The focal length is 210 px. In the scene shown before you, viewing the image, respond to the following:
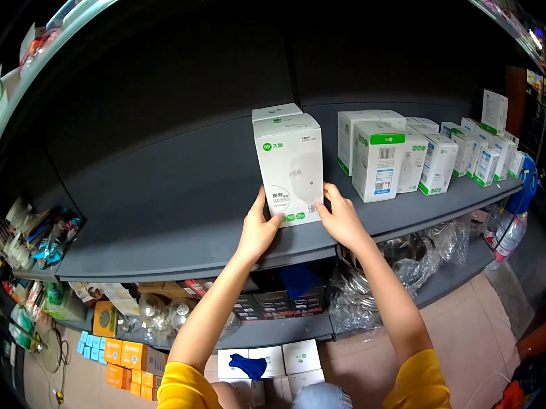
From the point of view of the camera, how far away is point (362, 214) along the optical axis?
0.42 meters

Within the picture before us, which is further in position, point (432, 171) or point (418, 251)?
point (418, 251)

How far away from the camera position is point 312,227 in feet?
1.31

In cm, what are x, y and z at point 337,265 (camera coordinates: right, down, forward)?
(18.4, 17.4, 56.5)

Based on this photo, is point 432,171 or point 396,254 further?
point 396,254

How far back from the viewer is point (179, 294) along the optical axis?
65.2 cm

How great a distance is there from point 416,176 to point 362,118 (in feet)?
0.62

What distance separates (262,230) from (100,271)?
48.1 cm

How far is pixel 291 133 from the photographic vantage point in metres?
0.31

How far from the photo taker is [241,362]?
0.49 m

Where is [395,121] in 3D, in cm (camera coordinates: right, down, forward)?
(31.5, -21.5, 44.6)

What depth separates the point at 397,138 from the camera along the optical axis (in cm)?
34.4

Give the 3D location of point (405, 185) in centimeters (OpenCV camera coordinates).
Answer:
(31.2, -4.6, 42.6)

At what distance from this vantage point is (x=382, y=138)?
0.35 m

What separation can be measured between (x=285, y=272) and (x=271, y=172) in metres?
0.29

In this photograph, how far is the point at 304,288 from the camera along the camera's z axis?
1.737ft

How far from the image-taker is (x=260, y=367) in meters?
0.48

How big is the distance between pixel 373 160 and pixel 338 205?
136 mm

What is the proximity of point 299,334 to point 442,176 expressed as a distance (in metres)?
0.62

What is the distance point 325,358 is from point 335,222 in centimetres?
65.3
